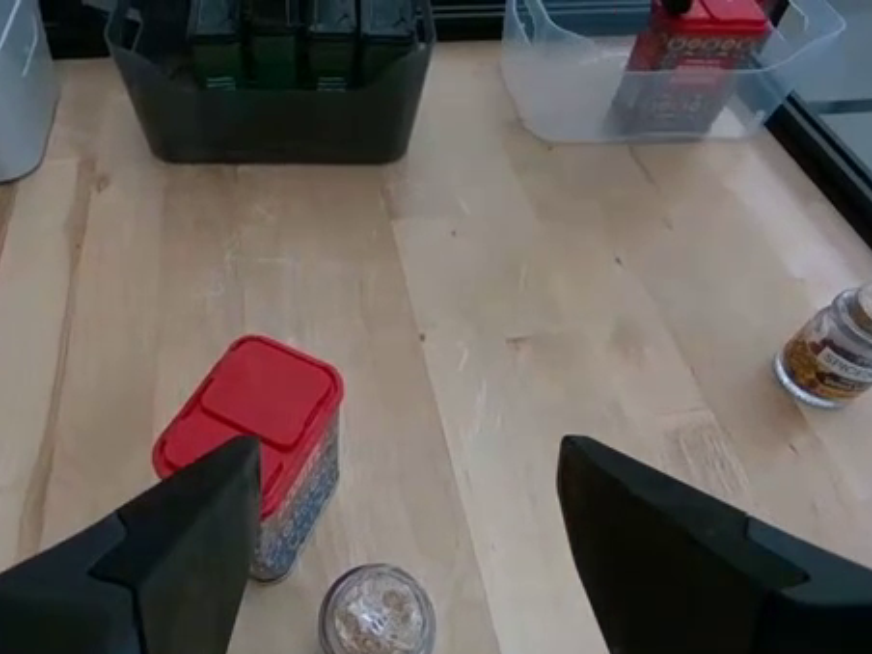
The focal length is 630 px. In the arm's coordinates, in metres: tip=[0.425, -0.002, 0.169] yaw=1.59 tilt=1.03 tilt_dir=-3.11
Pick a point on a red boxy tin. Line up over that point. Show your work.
Red boxy tin: at (267, 394)
Where the gripper would land: (390, 630)
Error right in the picture ≈ -0.042 m
Error up in the picture ≈ 0.071 m
Picture right, in the arm's axes = (cos(yaw), sin(yaw)) = (cos(1.59), sin(1.59)) = (-0.019, 1.000)
Picture up, in the arm's axes = (-sin(yaw), cos(yaw)) = (-1.000, -0.019)
Move = error right * picture right + error up * picture up = -0.042 * (-0.019, 1.000) + 0.071 * (-1.000, -0.019) = (-0.070, -0.043) m
New position = tip + move = (0.425, -0.002) + (-0.070, -0.043) = (0.355, -0.045) m
Distance to move = sqrt((-0.070)^2 + (-0.043)^2) = 0.082 m
Lined up before moving (within 0.02 m)? 0.082 >= 0.02, so no
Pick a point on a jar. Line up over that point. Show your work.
Jar: at (863, 334)
Where the gripper would land: (390, 630)
Error right in the picture ≈ 0.224 m
Error up in the picture ≈ 0.130 m
Picture right, in the arm's axes = (cos(yaw), sin(yaw)) = (cos(1.59), sin(1.59)) = (-0.019, 1.000)
Picture up, in the arm's axes = (-sin(yaw), cos(yaw)) = (-1.000, -0.019)
Move = error right * picture right + error up * picture up = 0.224 * (-0.019, 1.000) + 0.130 * (-1.000, -0.019) = (-0.134, 0.222) m
New position = tip + move = (0.425, -0.002) + (-0.134, 0.222) = (0.291, 0.220) m
Distance to move = sqrt((-0.134)^2 + 0.222^2) = 0.259 m
Lined up before moving (within 0.02 m)? 0.259 >= 0.02, so no
